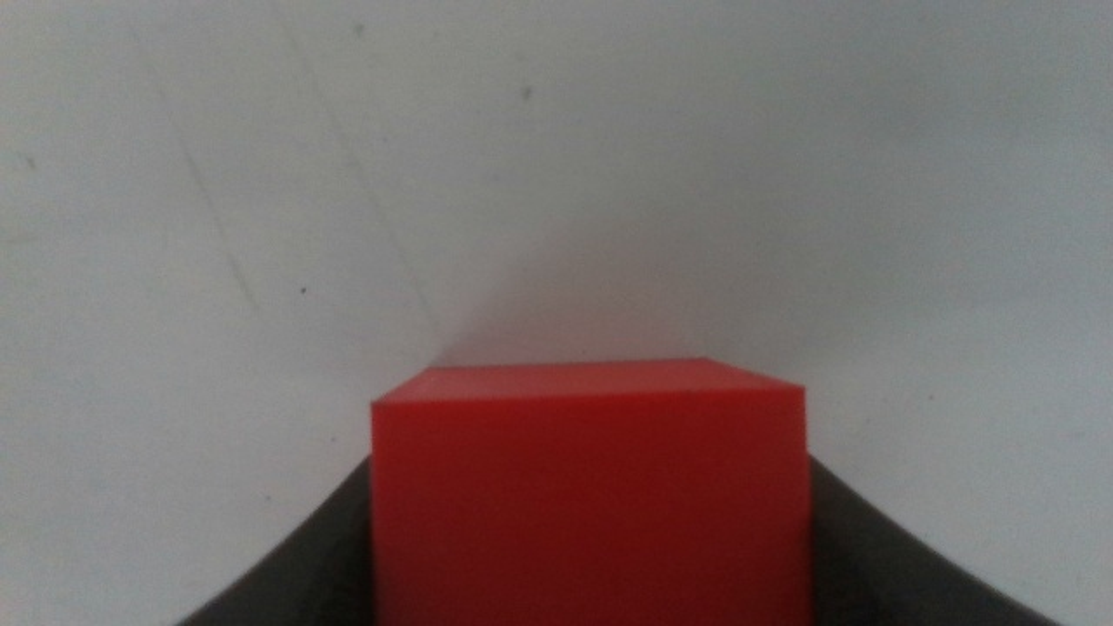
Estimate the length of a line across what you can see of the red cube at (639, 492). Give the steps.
Real size ≈ 5.4 cm
Edge pixels: (373, 492), (809, 492)
Size in the image = 809 - 373 = 436 px
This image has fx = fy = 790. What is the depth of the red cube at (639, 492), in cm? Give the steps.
Distance = focal length * real size / size in the image = 790 * 5.4 / 436 = 9.8 cm
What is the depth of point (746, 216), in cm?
15.3
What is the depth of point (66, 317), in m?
0.14
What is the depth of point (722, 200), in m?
0.15
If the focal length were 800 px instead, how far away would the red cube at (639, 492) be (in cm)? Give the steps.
Distance = focal length * real size / size in the image = 800 * 5.4 / 436 = 9.9 cm
